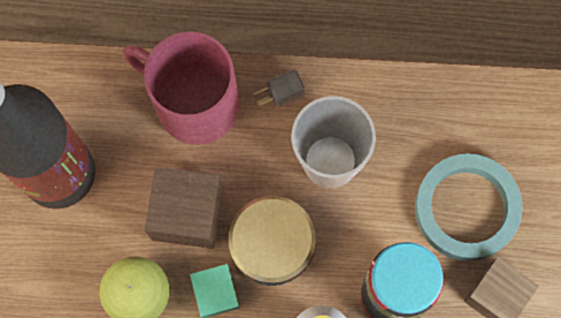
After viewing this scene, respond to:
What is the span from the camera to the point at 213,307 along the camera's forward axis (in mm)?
1119

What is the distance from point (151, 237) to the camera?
44.88 inches

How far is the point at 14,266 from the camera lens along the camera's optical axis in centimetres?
115.5

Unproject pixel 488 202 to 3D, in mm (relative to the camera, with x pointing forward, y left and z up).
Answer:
(1163, -209, -43)

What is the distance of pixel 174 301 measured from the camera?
114.6 cm

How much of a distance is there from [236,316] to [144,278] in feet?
0.351

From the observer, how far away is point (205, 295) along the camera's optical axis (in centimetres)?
112.2

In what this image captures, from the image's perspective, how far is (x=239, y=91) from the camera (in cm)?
119.3

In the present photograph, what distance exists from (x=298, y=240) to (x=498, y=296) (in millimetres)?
198

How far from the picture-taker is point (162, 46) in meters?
1.098

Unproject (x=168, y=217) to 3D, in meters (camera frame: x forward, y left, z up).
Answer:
(1.100, 0.107, -0.055)

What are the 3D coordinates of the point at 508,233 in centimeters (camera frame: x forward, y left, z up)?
(113.2, -22.4, -7.3)

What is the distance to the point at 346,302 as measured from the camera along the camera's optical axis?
114.3 cm

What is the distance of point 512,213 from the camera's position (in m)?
1.136
